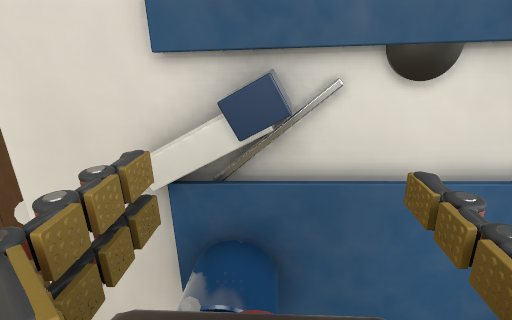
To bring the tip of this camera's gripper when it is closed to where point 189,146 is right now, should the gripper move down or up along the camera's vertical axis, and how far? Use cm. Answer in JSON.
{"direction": "up", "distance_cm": 2.7}

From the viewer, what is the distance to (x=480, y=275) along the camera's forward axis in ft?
0.339

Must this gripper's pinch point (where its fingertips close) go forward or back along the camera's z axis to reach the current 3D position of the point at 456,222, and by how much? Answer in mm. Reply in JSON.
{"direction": "back", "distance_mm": 51}

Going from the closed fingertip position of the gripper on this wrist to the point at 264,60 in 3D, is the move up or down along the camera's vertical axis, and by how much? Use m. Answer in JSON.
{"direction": "up", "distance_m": 0.103}

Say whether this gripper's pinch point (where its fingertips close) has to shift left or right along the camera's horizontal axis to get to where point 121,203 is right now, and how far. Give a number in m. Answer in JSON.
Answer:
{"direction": "left", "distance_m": 0.070}

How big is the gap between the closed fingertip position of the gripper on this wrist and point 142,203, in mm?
71

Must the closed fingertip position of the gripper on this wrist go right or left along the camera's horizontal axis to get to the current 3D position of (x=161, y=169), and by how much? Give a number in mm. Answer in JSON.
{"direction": "left", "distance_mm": 97}

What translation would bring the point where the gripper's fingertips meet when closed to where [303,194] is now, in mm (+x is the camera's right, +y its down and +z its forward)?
(34, 18, 129)

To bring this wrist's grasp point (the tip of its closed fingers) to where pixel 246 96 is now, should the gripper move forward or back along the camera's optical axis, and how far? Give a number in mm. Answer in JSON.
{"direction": "forward", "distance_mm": 79}

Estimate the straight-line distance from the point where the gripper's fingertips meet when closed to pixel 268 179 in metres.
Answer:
0.147

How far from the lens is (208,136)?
267 millimetres

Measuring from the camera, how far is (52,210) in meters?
0.105

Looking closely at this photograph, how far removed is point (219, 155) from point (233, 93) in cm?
5.6

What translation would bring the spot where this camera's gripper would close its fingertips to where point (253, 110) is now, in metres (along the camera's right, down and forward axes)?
(-0.013, -0.054, 0.083)

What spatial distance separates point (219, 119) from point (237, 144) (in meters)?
0.026

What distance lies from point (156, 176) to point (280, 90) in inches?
5.40

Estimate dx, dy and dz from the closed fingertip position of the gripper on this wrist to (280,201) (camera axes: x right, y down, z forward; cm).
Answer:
(1.3, 2.5, 13.4)

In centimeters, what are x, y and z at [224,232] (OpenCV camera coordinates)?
(-3.2, 7.4, 31.9)

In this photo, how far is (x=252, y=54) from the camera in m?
0.275

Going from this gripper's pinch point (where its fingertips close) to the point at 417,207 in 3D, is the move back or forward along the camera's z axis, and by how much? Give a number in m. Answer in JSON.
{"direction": "back", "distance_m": 0.020}
